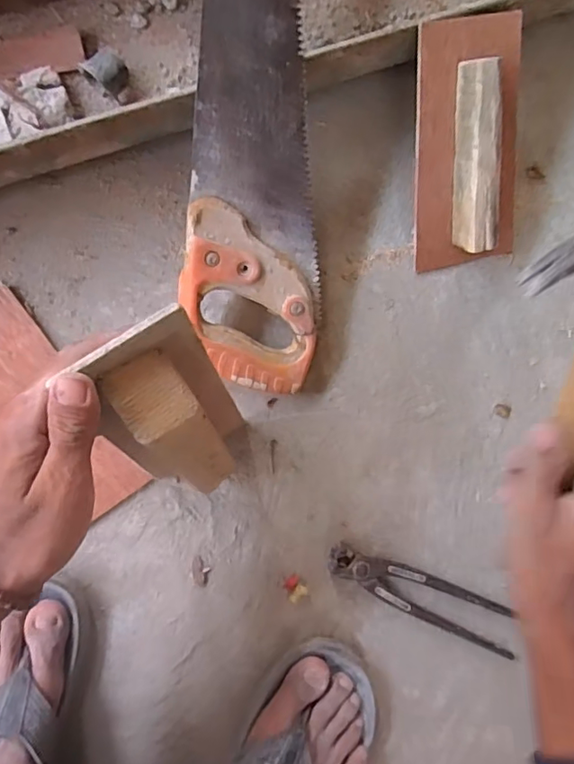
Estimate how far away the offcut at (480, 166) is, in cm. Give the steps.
Edges: (480, 58), (474, 253)
Real size ≈ 15.6 cm
Apparent size = √((480 − 474)² + (253 − 58)²) = 195 px
Focal length ≈ 550 px
Distance = focal length × real size ÷ apparent size = 550 × 15.6 ÷ 195 = 44.0 cm
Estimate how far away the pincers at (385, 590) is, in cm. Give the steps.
Edges: (329, 571), (513, 653)
Real size ≈ 18.1 cm
Apparent size = √((513 − 329)² + (653 − 571)²) = 201 px
Distance = focal length × real size ÷ apparent size = 550 × 18.1 ÷ 201 = 49.5 cm
